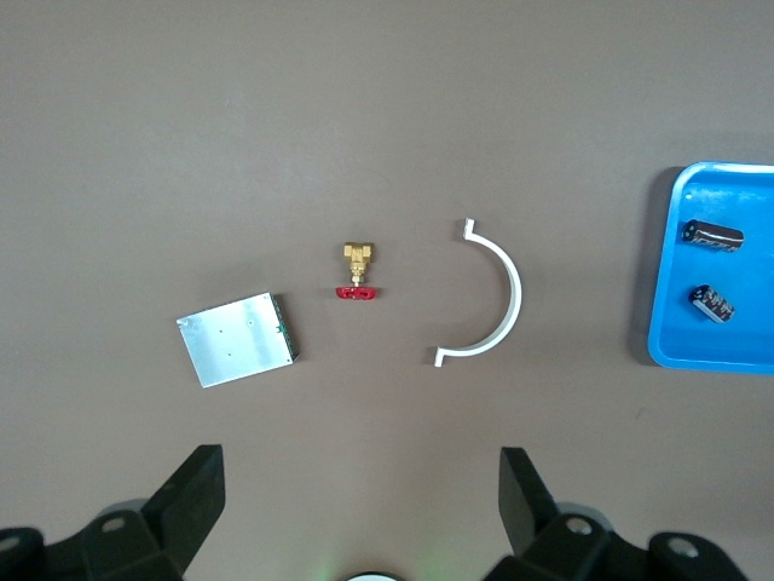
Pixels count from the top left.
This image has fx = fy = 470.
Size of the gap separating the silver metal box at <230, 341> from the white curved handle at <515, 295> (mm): 180
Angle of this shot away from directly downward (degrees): 9
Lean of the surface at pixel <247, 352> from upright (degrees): 90
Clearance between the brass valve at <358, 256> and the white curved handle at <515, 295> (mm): 113
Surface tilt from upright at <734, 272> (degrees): 90
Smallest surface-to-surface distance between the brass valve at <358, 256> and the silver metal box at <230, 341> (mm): 99
